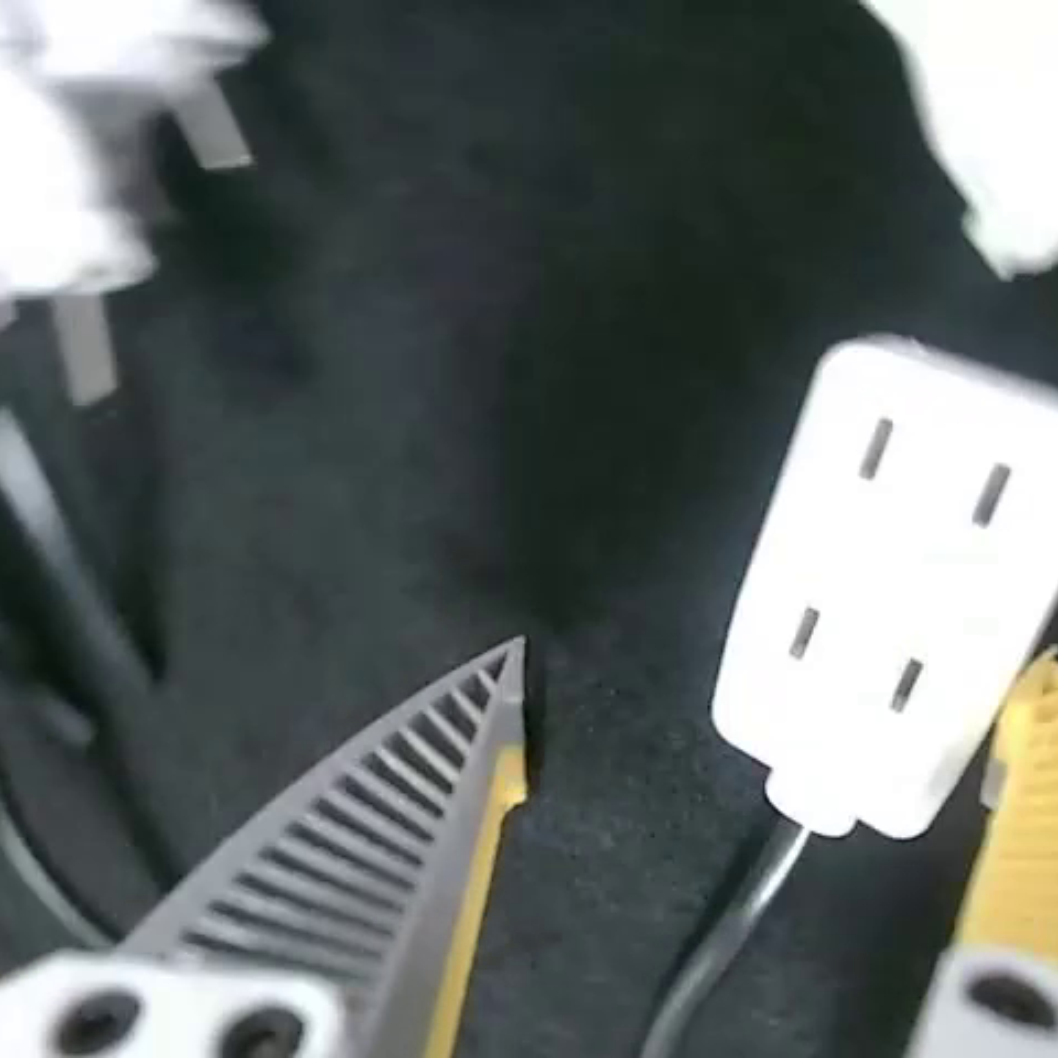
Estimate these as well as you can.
<question>What is the distance between the camera and the plug @ 1052,111?</question>
<answer>Somewhere near 0.110 m.</answer>
<question>Would you mind estimating how wide the outlet @ 920,583 is?</question>
<answer>Probably around 0.034 m.</answer>
<question>What is the distance between the plug @ 1052,111 and the outlet @ 920,583, measured point to point?</question>
<answer>Around 0.054 m.</answer>
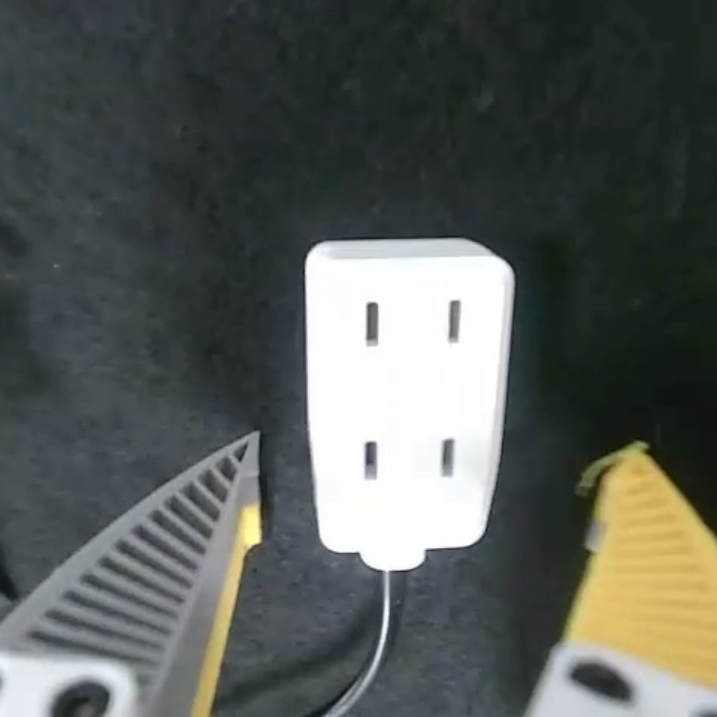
<question>What is the distance between the camera and the black table @ 138,88?</question>
<answer>Somewhere near 0.117 m.</answer>
<question>Would you mind estimating how wide the outlet block @ 407,345 is?</question>
<answer>Probably around 0.032 m.</answer>
<question>What is the distance between the outlet block @ 407,345 and the black table @ 138,88, measured point to point?</question>
<answer>Around 0.064 m.</answer>
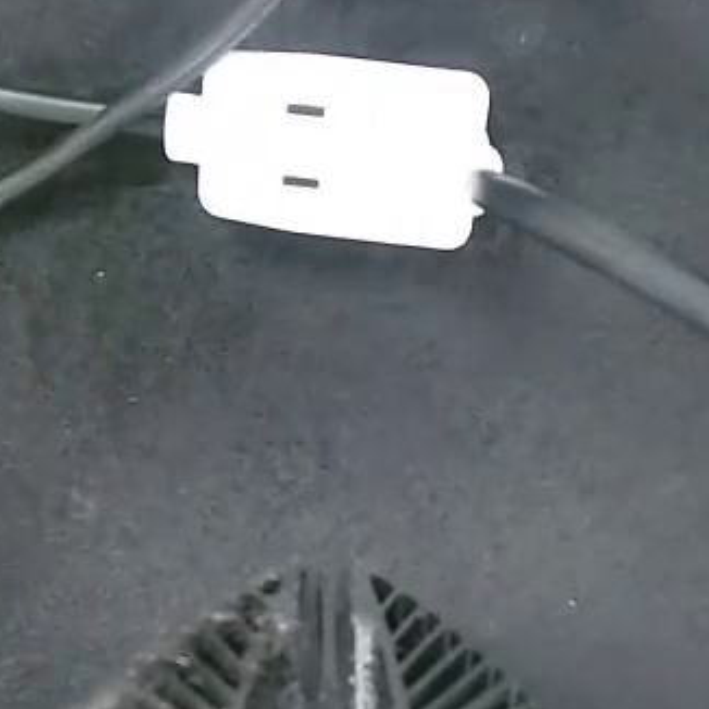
<question>What is the distance between the camera and the white outlet socket @ 333,146?</question>
<answer>Somewhere near 0.167 m.</answer>
<question>Would you mind estimating how wide the white outlet socket @ 333,146 is?</question>
<answer>Probably around 0.030 m.</answer>
